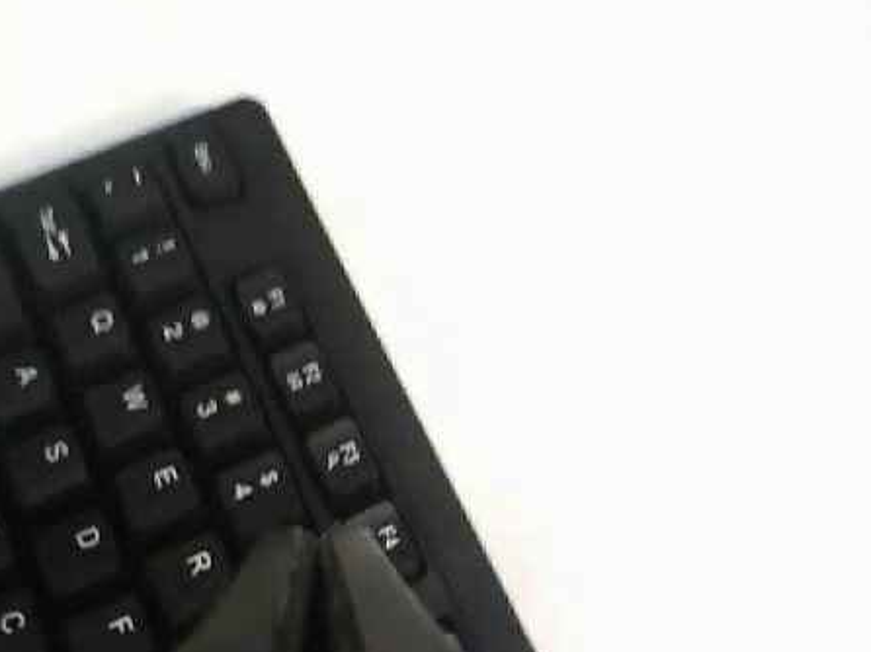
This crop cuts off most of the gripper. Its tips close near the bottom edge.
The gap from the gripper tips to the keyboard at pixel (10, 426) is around 10.6 cm.
